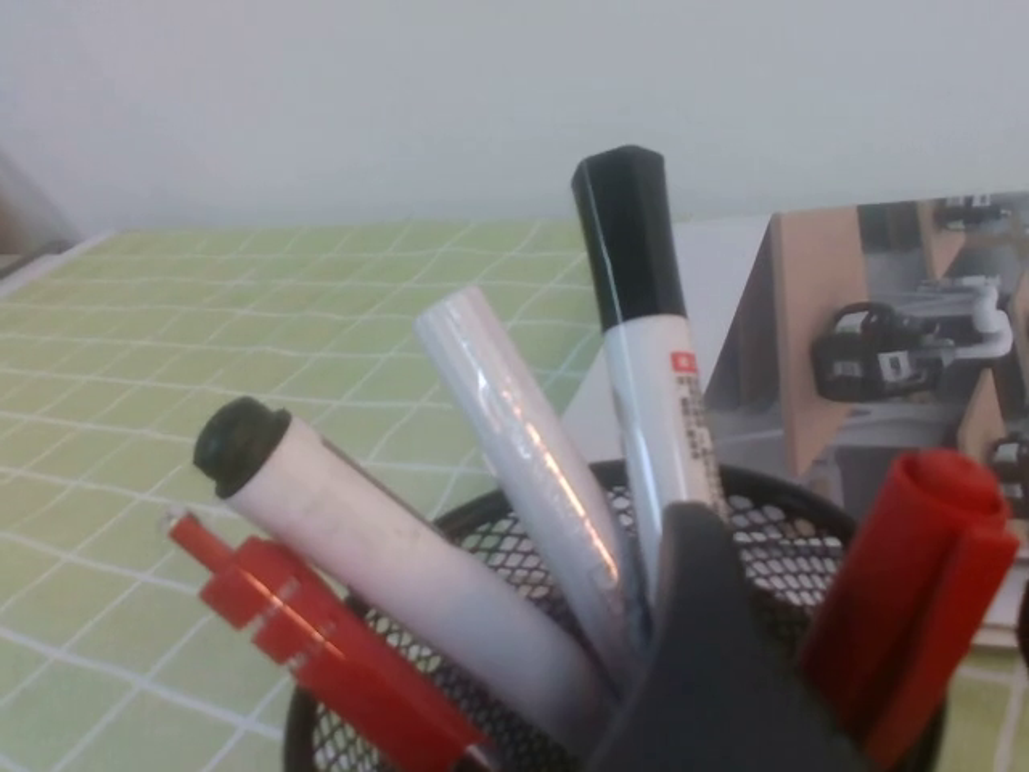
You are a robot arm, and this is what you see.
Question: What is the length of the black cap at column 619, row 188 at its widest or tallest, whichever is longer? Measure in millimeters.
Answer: 28 millimeters

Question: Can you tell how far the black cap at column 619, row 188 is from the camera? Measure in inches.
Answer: 6 inches

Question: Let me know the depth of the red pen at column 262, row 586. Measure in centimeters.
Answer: 13 centimeters

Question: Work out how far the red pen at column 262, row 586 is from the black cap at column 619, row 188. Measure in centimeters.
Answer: 8 centimeters

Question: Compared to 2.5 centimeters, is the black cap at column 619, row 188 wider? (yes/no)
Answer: no

